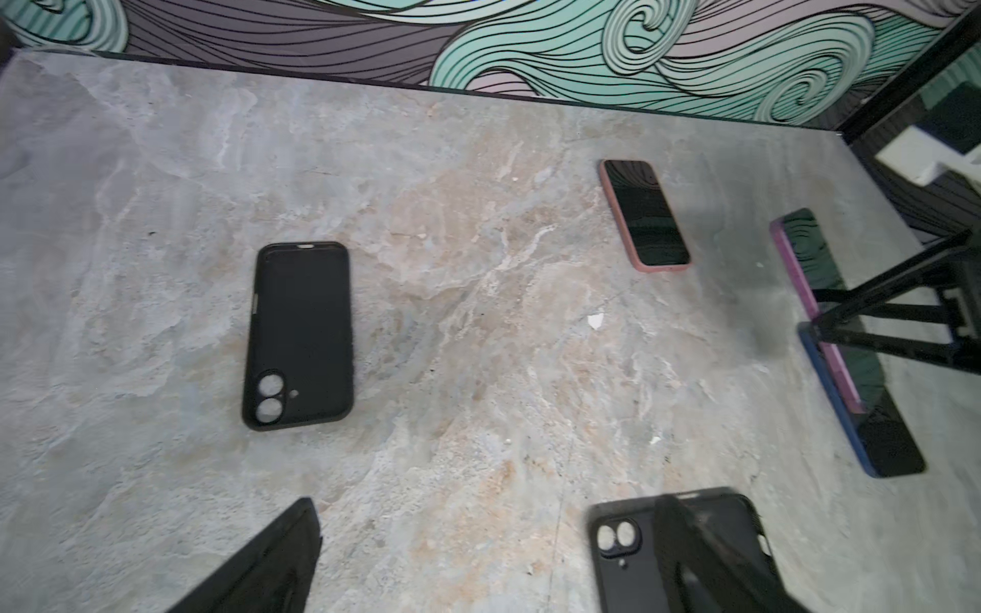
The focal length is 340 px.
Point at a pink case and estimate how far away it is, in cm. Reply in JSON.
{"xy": [641, 266], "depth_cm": 37.3}
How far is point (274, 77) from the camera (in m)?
0.40
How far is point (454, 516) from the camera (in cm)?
25.0
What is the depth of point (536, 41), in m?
0.45
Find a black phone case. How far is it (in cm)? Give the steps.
Pixel: (301, 335)
Edge pixels: (294, 243), (298, 425)
Size in pixels = √((298 - 294)² + (425 - 243)²) = 182 px
Real size ≈ 15.1 cm
Distance from the camera = focal length · real size / size in pixels = 340 · 15.1 / 182 = 28.2 cm
